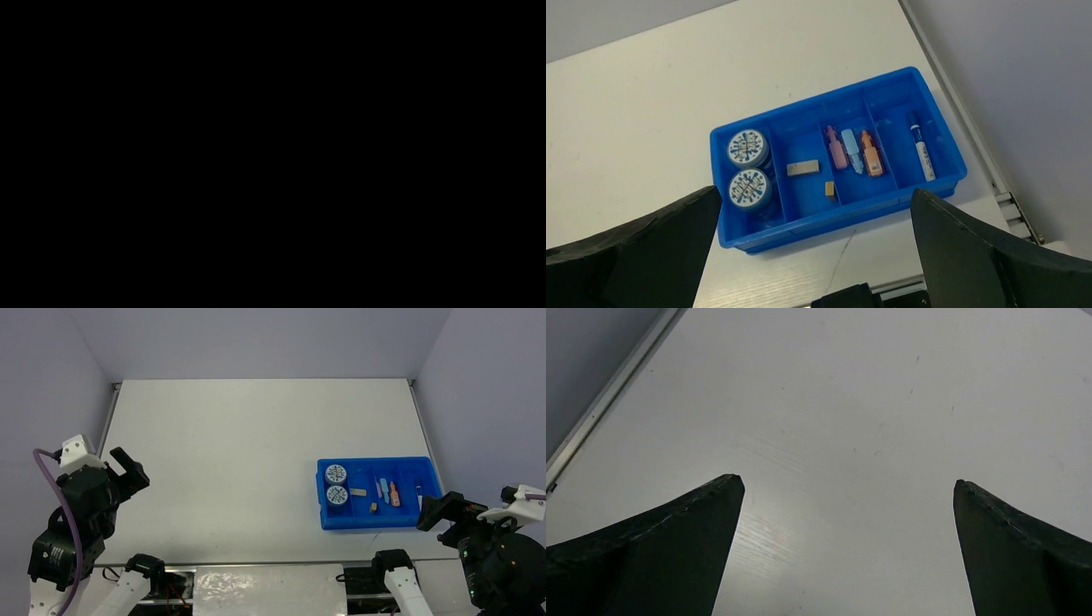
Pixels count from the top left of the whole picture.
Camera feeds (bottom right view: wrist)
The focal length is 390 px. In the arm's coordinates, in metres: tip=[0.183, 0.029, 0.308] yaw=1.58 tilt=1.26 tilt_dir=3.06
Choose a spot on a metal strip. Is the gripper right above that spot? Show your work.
Metal strip: pixel (642, 349)
Spot straight below the gripper: (776, 554)
Gap right in the picture ≈ -0.176 m
Gap up in the picture ≈ 0.225 m
Picture right, in the arm's axes = (cos(yaw), sin(yaw)) = (cos(1.58), sin(1.58)) = (-0.009, 1.000)
Picture up, in the arm's axes = (-sin(yaw), cos(yaw)) = (-1.000, -0.009)
Move = gap right · picture right + gap up · picture up = -0.176 · (-0.009, 1.000) + 0.225 · (-1.000, -0.009) = (-0.223, -0.178) m
Target = tip + move = (0.183, 0.029) + (-0.223, -0.178) = (-0.040, -0.149) m
Length of the move = √((-0.223)² + (-0.178)²) = 0.285 m
Lined up (within 0.02 m)? 0.285 ≥ 0.02, so no
